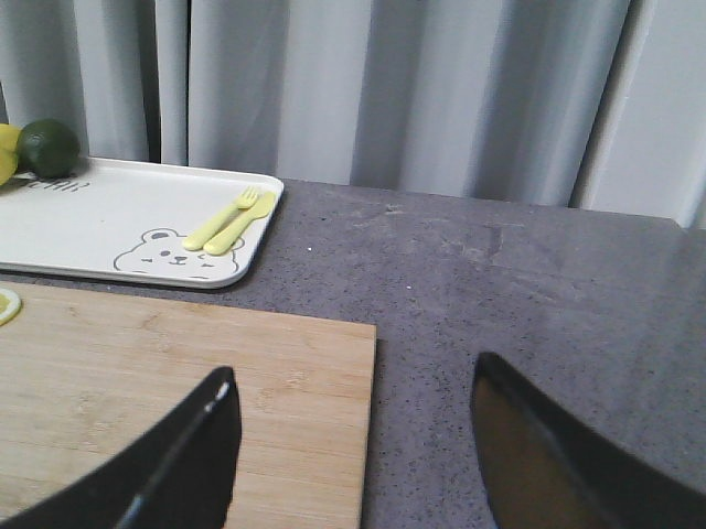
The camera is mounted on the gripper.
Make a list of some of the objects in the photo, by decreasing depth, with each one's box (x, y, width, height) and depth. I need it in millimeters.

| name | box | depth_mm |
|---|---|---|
| gray curtain | [0, 0, 629, 205] | 693 |
| white tray | [0, 158, 284, 131] | 581 |
| yellow spoon | [203, 192, 73, 64] | 546 |
| yellow fork | [182, 186, 76, 65] | 544 |
| wooden cutting board | [0, 283, 375, 246] | 362 |

